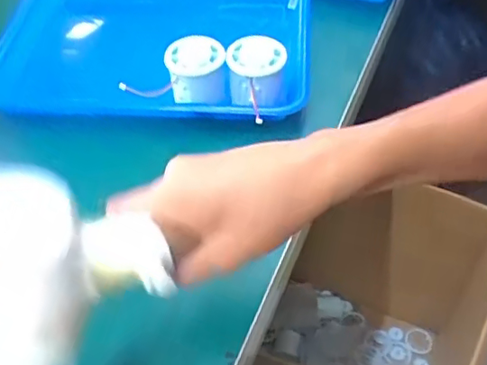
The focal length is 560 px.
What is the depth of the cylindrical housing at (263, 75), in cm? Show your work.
Edge pixels: (259, 35), (259, 107)
Actual span ~ 7.0 cm
Apparent span = 107 - 35 = 72 px
Depth = focal length * actual span / apparent span = 560 * 7.0 / 72 = 54.4 cm
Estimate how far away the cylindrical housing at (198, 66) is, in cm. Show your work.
Edge pixels: (194, 35), (194, 104)
Actual span ~ 6.8 cm
Apparent span = 104 - 35 = 69 px
Depth = focal length * actual span / apparent span = 560 * 6.8 / 69 = 55.2 cm
